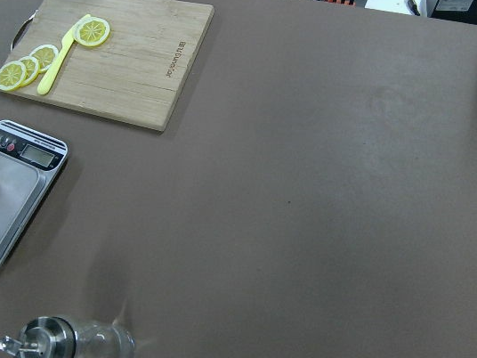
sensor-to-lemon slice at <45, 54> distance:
27.8 inches
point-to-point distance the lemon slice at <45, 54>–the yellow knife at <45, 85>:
2.7 inches
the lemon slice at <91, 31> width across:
2.4 inches
